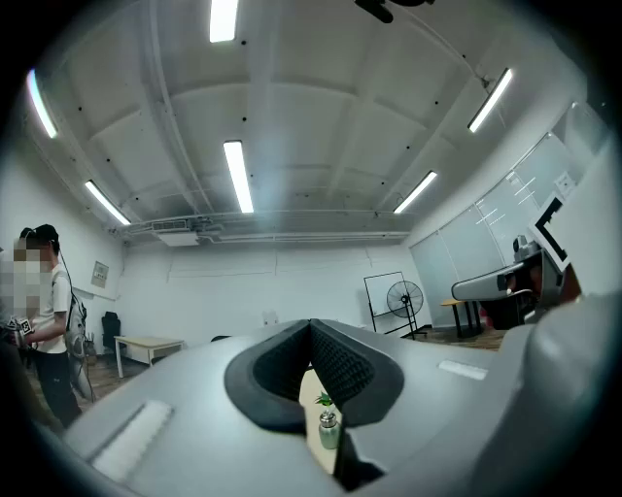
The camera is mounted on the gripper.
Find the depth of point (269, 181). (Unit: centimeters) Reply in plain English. Along the camera's viewing axis, point (269, 181) is 274.0 centimeters out.
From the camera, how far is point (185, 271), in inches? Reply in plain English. From the lens, point (185, 271) is about 104.4 inches away.
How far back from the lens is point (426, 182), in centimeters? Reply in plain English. In this image, the depth of point (426, 182) is roughly 213.7 centimeters.
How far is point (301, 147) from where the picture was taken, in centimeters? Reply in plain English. Along the camera's viewing axis, point (301, 147) is 222.2 centimeters out.
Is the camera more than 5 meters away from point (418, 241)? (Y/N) N
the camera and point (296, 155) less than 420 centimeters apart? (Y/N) Y
